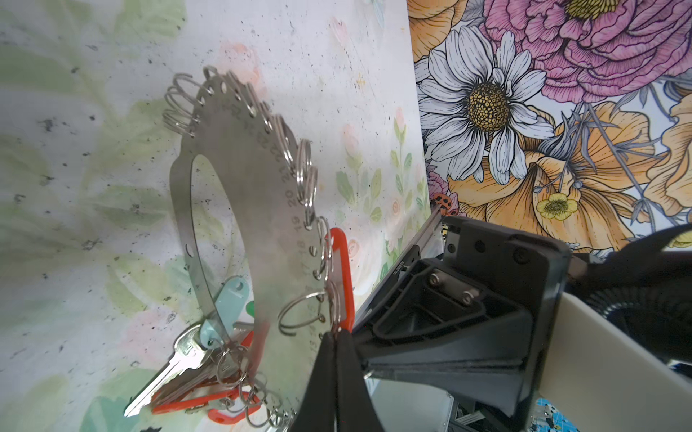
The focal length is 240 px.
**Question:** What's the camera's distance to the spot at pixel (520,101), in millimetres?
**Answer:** 513 millimetres.

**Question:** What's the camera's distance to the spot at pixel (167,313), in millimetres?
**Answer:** 157 millimetres.

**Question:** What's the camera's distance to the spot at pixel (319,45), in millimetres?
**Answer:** 282 millimetres.

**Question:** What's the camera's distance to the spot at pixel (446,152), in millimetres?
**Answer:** 623 millimetres.

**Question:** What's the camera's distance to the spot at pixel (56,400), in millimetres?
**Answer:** 119 millimetres.

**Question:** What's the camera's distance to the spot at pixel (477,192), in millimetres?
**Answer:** 612 millimetres.

